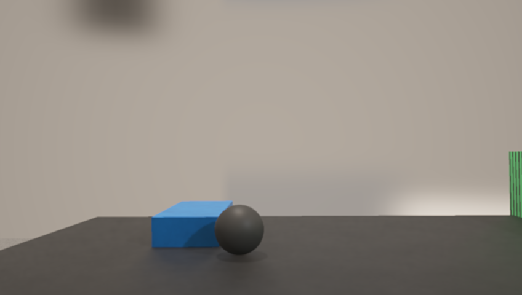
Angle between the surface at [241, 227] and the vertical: 15°
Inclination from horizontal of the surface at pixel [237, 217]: 52°
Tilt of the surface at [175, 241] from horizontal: 90°
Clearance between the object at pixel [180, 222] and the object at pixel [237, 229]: 2.3cm
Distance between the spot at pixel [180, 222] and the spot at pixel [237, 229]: 12.0cm
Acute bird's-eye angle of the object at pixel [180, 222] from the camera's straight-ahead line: 2°
